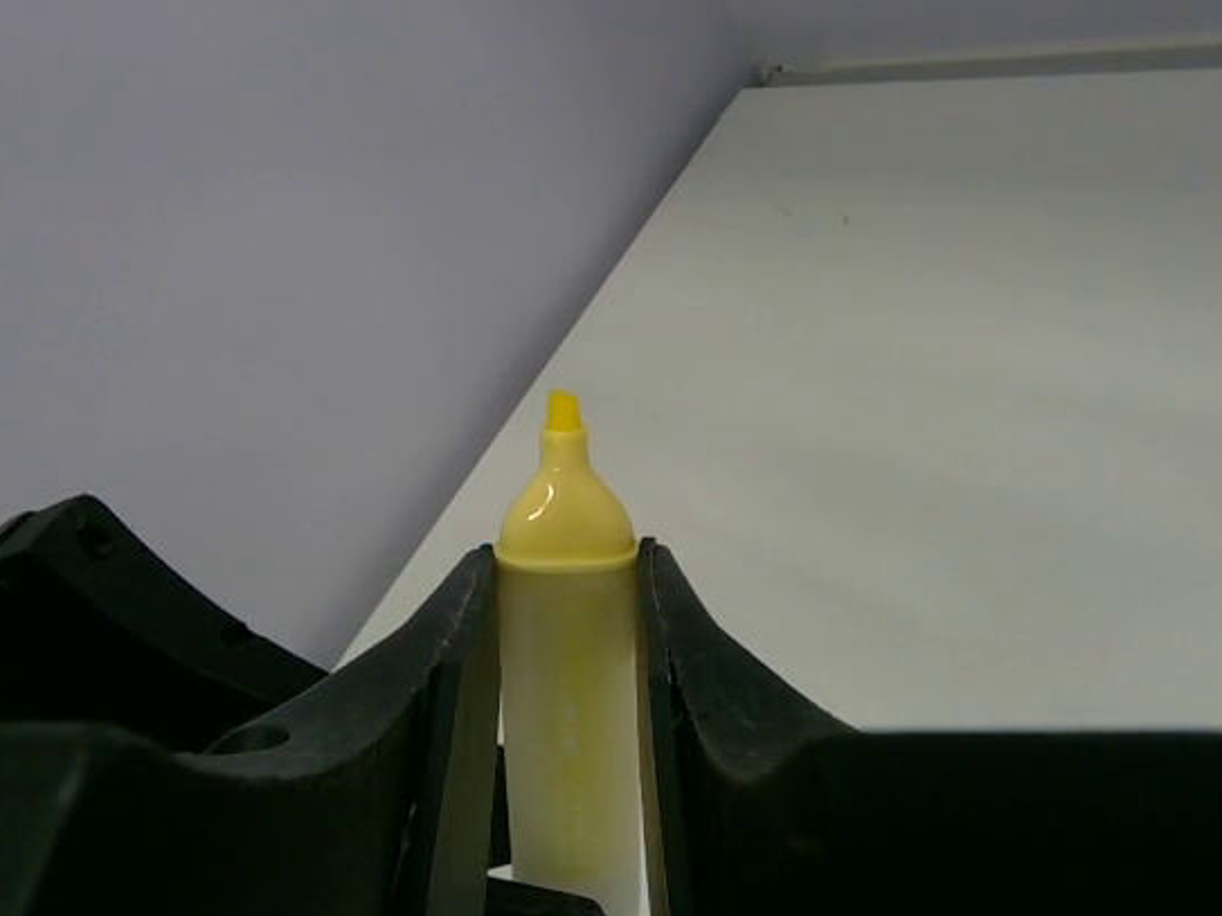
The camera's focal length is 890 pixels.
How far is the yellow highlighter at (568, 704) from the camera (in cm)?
15.3
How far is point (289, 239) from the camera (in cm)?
56.1
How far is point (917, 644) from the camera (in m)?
0.422
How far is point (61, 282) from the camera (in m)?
0.488
